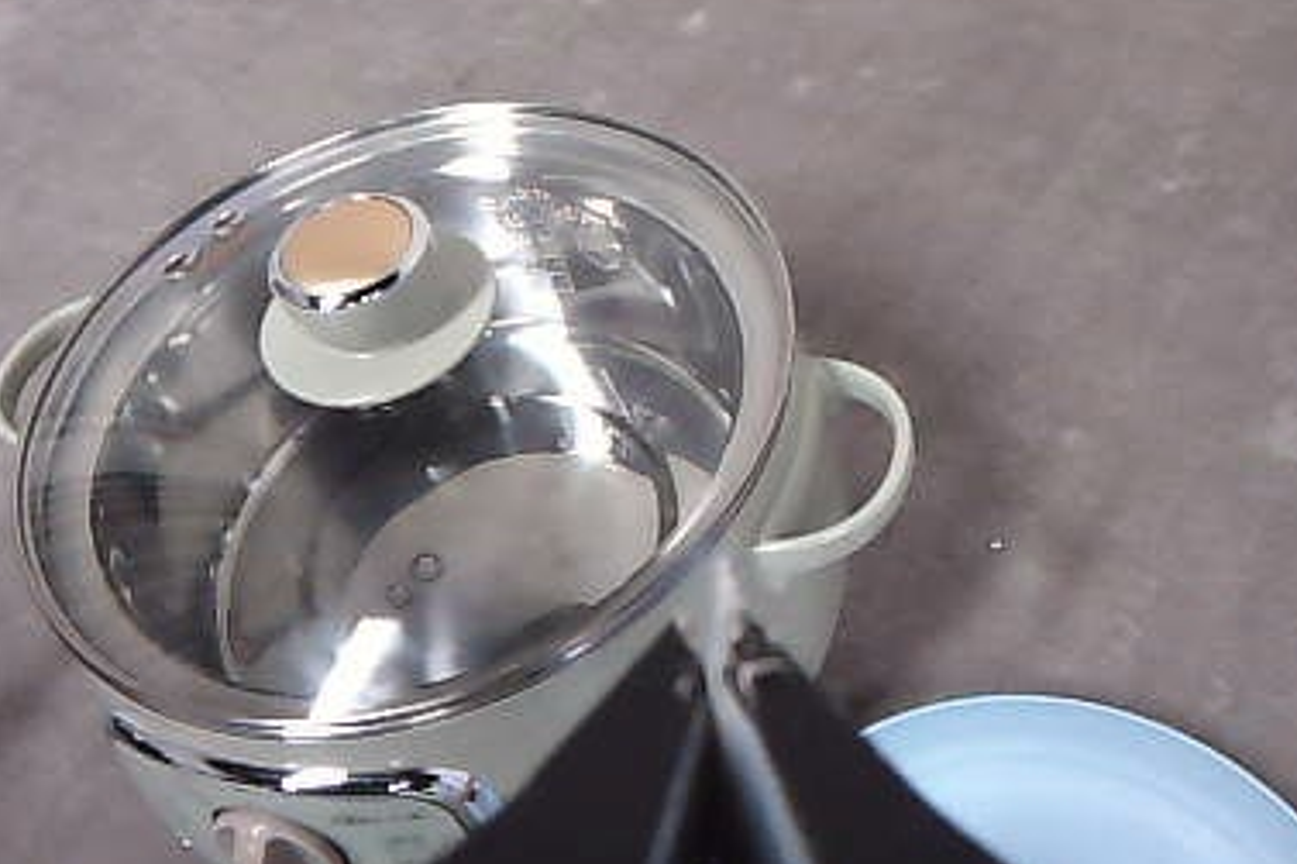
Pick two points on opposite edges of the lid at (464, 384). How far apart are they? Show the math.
Real size ≈ 23.7 cm
Opposite edges: (58, 628), (755, 210)
Size in pixels = √((755 − 58)² + (628 − 210)²) = 813 px
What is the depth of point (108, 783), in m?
0.555
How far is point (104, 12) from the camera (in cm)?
88.8
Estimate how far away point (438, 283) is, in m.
0.432
